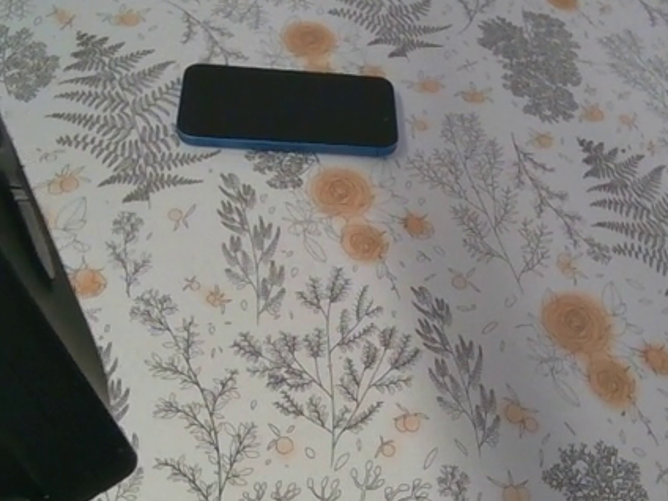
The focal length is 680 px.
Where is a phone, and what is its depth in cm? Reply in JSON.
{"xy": [289, 109], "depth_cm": 46.3}
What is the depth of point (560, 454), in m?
0.38
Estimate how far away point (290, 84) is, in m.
0.47
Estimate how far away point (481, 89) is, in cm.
51.9
